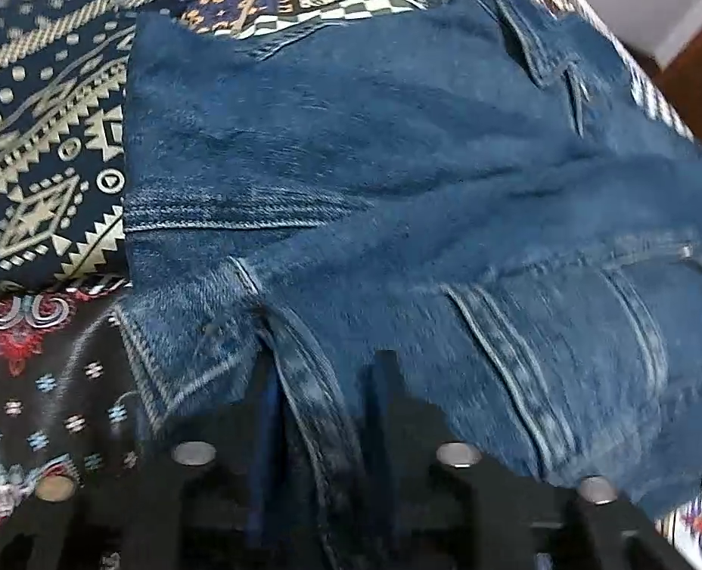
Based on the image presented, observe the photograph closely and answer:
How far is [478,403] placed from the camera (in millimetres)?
115

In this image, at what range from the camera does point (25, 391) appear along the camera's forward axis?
0.140 m

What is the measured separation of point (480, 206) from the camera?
0.610ft

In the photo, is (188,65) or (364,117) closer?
(188,65)

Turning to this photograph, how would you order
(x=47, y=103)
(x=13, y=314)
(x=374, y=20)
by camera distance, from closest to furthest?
(x=13, y=314)
(x=47, y=103)
(x=374, y=20)

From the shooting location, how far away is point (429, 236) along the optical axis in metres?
0.168

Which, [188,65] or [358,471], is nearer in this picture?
[358,471]

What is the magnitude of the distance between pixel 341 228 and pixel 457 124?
0.091m

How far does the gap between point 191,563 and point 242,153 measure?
5.45 inches

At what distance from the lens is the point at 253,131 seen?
0.168 meters

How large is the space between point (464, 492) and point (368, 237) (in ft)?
0.330

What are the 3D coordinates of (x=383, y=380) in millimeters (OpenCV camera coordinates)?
(7, 21, 102)

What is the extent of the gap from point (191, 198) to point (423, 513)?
0.122 m

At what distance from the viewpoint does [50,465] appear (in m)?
0.134

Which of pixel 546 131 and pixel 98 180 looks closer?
pixel 98 180

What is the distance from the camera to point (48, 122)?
0.564 ft

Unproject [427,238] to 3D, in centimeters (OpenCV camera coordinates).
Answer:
(2.8, -1.7, 16.8)

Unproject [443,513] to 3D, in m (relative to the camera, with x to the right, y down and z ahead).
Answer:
(0.015, 0.038, 0.069)

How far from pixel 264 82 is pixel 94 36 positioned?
0.127 m

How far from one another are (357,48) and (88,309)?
169 mm

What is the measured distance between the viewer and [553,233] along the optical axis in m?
0.190

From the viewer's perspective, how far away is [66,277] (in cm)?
15.5

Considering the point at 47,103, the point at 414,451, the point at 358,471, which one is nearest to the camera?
the point at 414,451
